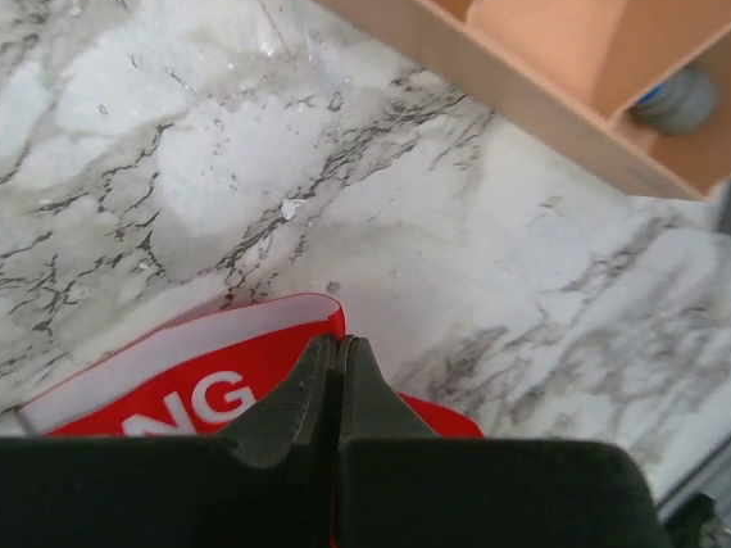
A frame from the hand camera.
- larger camera distance the spot at pixel (557, 148) or the spot at pixel (98, 75): the spot at pixel (557, 148)
- the spot at pixel (639, 460) observed depth: 34.3 centimeters
- distance from camera to the spot at pixel (46, 25): 14.8 centimeters
- depth of the spot at pixel (505, 295): 25.3 centimeters
- farther object (the spot at pixel (466, 135) | the spot at pixel (268, 86)): the spot at pixel (466, 135)
